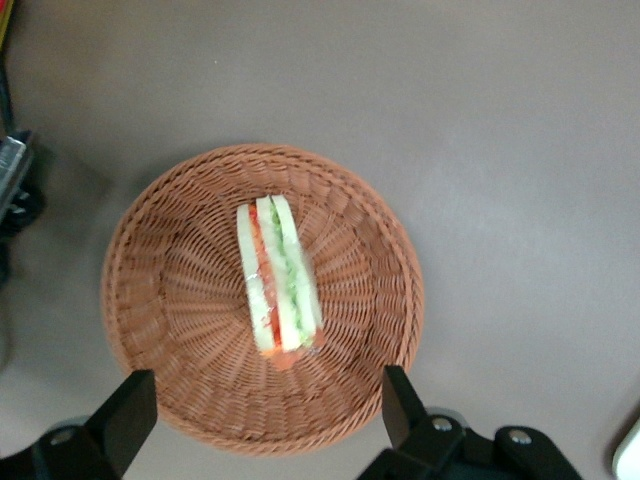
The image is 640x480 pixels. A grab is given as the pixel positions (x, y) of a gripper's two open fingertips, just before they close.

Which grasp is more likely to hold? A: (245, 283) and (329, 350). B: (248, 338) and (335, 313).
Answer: B

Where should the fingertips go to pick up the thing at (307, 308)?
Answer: [[245, 341], [330, 288]]

